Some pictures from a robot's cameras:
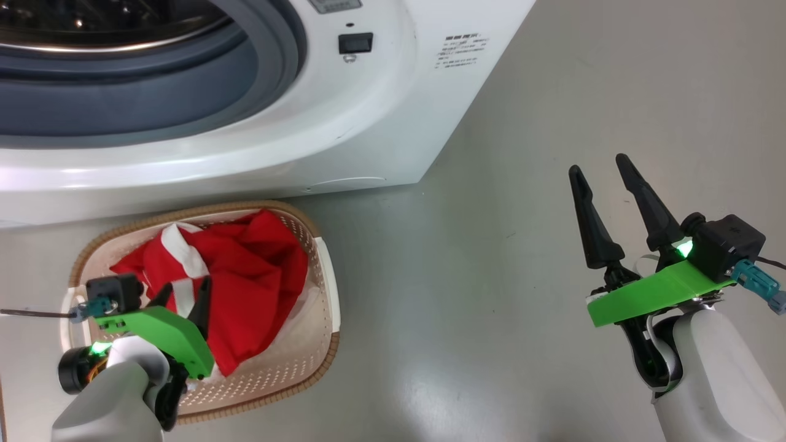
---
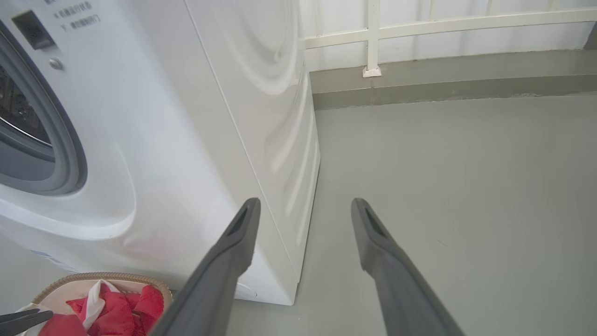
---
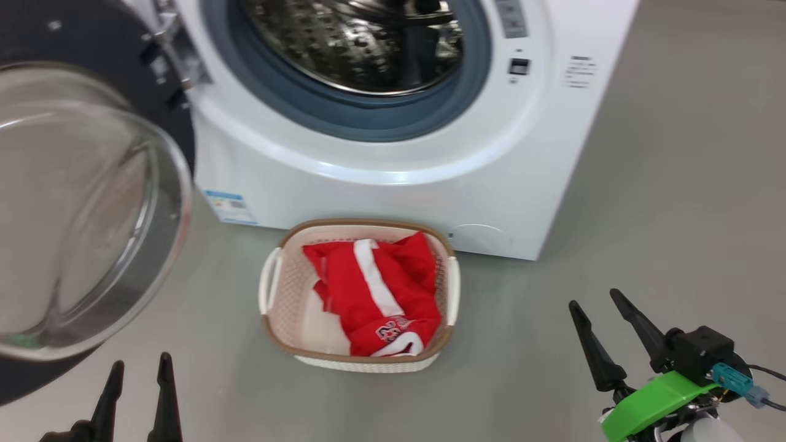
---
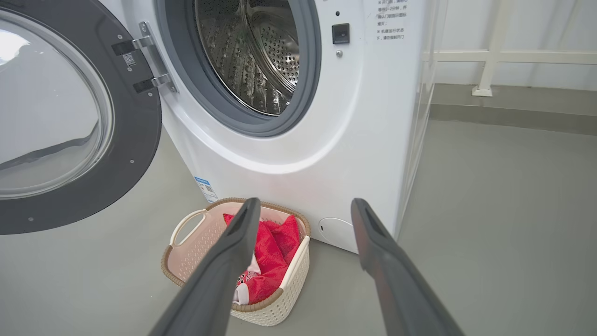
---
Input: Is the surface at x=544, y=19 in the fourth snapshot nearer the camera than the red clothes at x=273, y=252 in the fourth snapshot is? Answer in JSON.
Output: {"value": false}
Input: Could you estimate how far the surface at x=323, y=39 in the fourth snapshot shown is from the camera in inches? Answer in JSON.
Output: {"value_in": 11.3}
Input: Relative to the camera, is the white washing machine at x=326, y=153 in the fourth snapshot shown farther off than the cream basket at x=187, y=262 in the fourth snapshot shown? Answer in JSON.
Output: {"value": false}
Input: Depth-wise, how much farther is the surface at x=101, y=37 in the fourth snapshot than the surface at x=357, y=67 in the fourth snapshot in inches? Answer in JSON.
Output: {"value_in": 3.5}
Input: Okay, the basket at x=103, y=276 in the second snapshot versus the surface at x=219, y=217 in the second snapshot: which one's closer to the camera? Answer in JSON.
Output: {"value": "surface at x=219, y=217 in the second snapshot"}
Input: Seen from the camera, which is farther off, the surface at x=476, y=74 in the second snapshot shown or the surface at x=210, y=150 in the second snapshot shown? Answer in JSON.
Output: {"value": "surface at x=476, y=74 in the second snapshot shown"}
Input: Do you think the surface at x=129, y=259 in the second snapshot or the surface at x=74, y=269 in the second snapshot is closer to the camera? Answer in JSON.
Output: {"value": "surface at x=129, y=259 in the second snapshot"}
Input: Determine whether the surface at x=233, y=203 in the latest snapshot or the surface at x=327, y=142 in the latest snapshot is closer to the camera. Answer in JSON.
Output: {"value": "surface at x=327, y=142 in the latest snapshot"}
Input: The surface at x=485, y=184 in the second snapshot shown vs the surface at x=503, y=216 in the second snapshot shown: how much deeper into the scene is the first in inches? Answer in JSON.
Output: {"value_in": 2.8}
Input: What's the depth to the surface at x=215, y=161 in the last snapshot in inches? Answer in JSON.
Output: {"value_in": 21.9}
